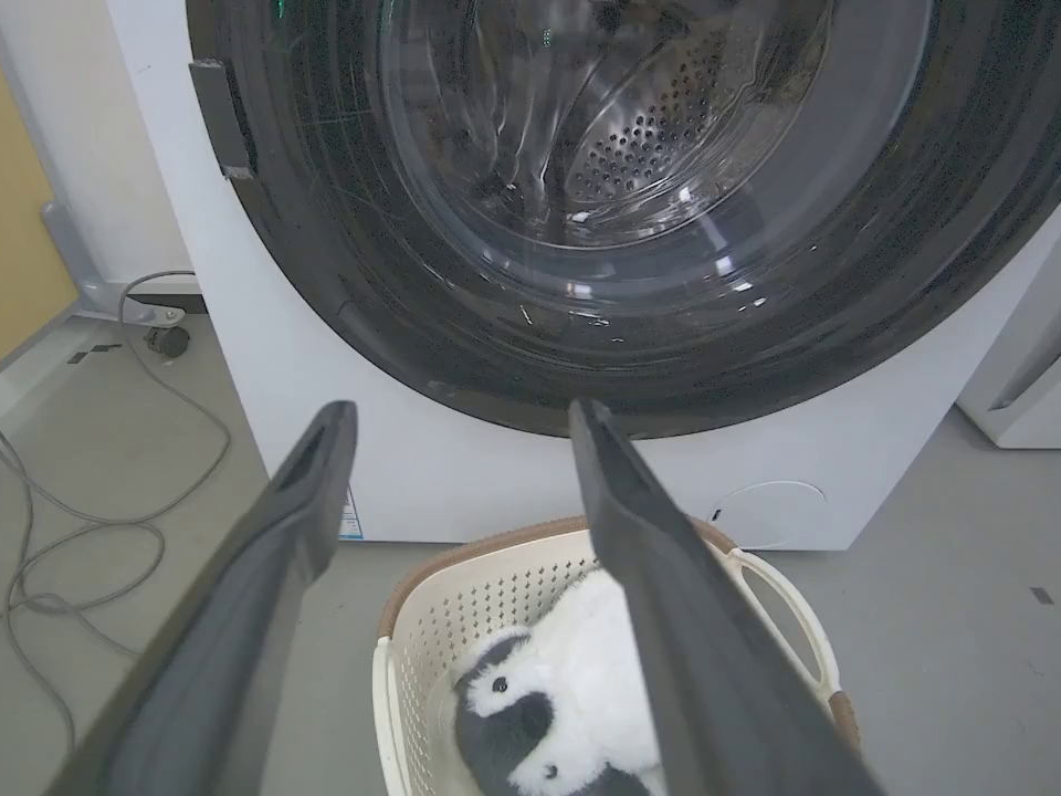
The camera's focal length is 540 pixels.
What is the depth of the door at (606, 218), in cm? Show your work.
Actual size ≈ 46.8 cm
Edges: (251, 218), (1043, 218)
Size in the image = 1043 - 251 = 792 px
Depth = focal length * actual size / size in the image = 540 * 46.8 / 792 = 31.9 cm
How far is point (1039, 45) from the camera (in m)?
0.245
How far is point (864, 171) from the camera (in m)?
0.321
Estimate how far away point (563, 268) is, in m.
0.412
